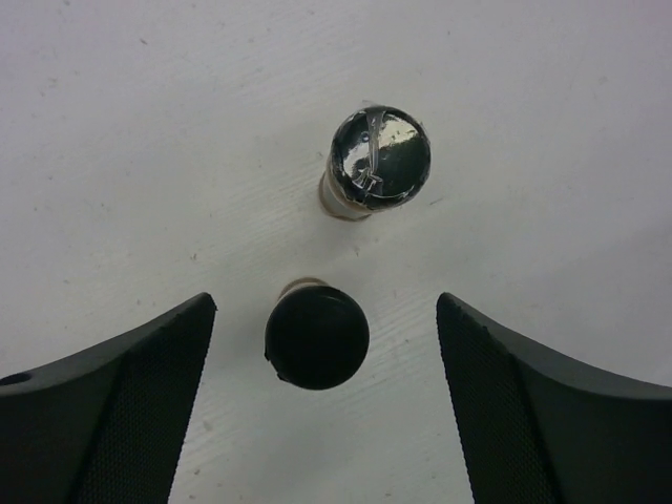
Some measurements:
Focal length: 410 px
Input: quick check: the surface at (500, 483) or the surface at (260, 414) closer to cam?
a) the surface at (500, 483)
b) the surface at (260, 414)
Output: a
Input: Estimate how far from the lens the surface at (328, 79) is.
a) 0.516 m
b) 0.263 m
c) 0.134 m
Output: b
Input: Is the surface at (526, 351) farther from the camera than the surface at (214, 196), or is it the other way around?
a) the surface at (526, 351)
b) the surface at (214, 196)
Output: b
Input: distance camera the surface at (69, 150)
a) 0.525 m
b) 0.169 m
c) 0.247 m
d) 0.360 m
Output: c
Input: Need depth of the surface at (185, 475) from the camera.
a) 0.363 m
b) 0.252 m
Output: b
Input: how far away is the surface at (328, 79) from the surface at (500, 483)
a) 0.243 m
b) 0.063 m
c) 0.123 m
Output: a
